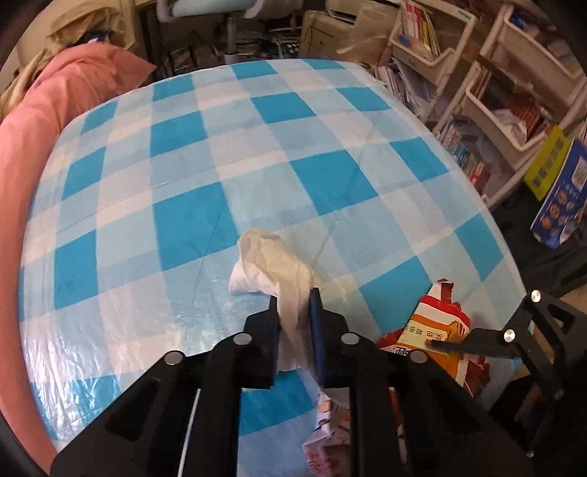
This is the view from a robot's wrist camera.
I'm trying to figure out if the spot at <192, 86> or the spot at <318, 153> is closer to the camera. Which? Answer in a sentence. Of the spot at <192, 86> and the spot at <318, 153>, nearest the camera position is the spot at <318, 153>.
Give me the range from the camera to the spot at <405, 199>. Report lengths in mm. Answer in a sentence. The distance from the camera to the spot at <405, 199> is 172 mm.
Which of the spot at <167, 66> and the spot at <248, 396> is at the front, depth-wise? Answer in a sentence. Of the spot at <167, 66> and the spot at <248, 396>, the one in front from the camera's view is the spot at <248, 396>.
